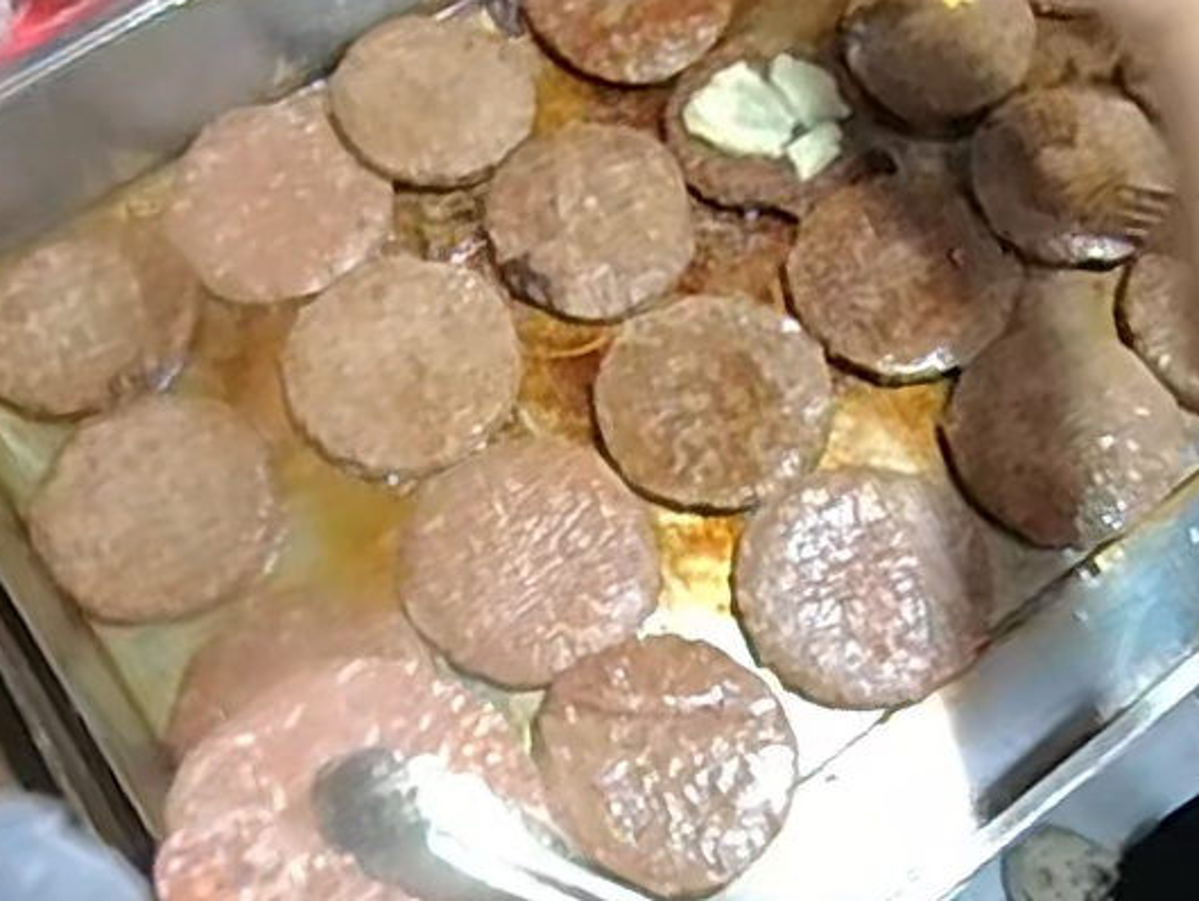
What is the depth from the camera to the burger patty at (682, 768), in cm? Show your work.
Edge pixels: (672, 634), (672, 900)
Real size parallel to the image plane ≈ 10.3 cm
Size in the image = 900 - 634 = 266 px
Focal length ≈ 1340 px
Depth = focal length · real size / size in the image = 1340 · 10.3 / 266 = 51.9 cm
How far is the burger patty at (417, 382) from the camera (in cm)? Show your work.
Edge pixels: (280, 368), (524, 368)
Real size parallel to the image plane ≈ 10.6 cm
Size in the image = 524 - 280 = 244 px
Depth = focal length · real size / size in the image = 1340 · 10.6 / 244 = 58.2 cm
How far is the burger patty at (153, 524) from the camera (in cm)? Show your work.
Edge pixels: (27, 510), (281, 510)
Real size parallel to the image plane ≈ 10.5 cm
Size in the image = 281 - 27 = 254 px
Depth = focal length · real size / size in the image = 1340 · 10.5 / 254 = 55.4 cm
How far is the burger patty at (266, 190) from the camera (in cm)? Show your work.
Edge pixels: (191, 270), (355, 155)
Real size parallel to the image plane ≈ 9.1 cm
Size in the image = √((355 - 191)² + (270 - 155)²) = 200 px
Depth = focal length · real size / size in the image = 1340 · 9.1 / 200 = 61.0 cm
